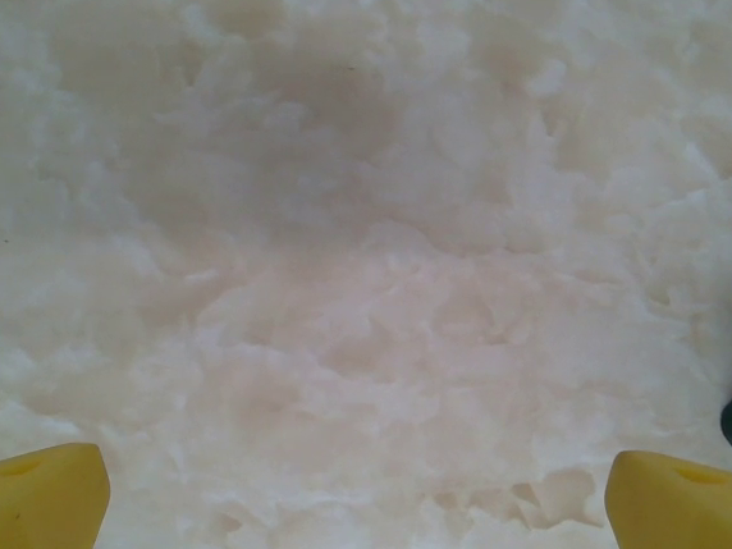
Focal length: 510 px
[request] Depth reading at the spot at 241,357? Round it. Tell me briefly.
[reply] The depth is 0.22 meters.
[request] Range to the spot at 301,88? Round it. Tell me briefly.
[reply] Close to 0.24 meters.
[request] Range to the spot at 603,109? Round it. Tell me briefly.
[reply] Its depth is about 0.26 meters.
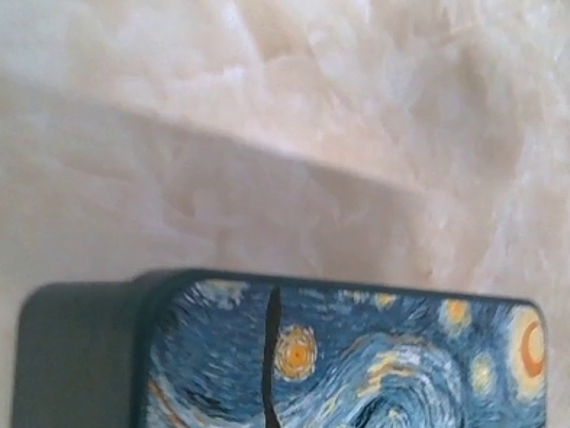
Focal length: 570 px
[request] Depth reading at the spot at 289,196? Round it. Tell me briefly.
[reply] The depth is 0.24 meters.
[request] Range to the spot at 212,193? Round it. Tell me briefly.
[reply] Close to 0.21 meters.
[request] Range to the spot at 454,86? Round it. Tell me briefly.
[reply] Its depth is about 0.34 meters.
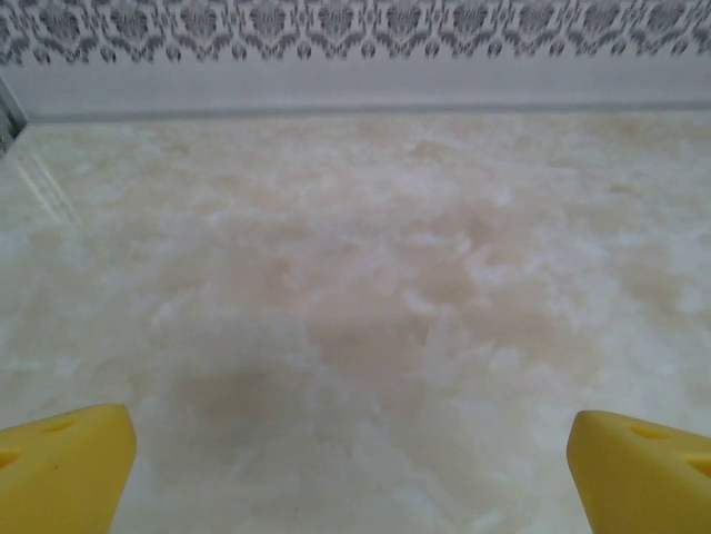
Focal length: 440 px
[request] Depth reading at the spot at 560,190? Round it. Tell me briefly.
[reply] The depth is 0.34 meters.
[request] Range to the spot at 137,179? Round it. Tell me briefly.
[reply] Close to 0.35 meters.
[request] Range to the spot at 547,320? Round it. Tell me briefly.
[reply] Its depth is about 0.26 meters.
